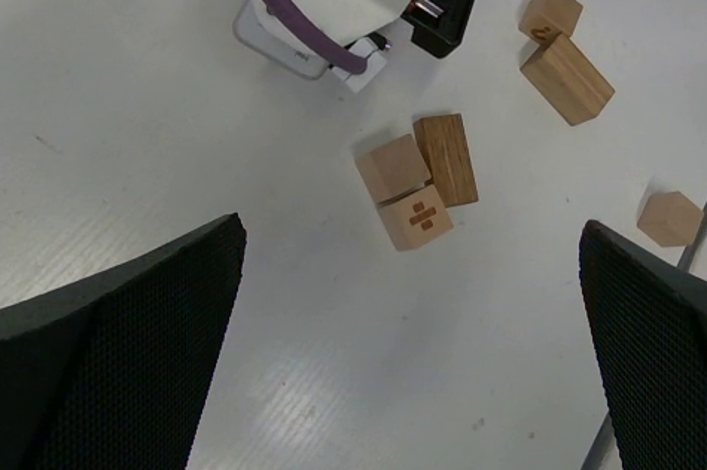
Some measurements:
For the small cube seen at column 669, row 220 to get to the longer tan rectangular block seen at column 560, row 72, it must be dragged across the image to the left.
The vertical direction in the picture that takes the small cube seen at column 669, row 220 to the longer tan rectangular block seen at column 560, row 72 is up.
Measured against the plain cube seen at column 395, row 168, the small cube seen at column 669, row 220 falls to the right in the image.
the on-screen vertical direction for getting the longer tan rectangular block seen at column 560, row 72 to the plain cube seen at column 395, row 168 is down
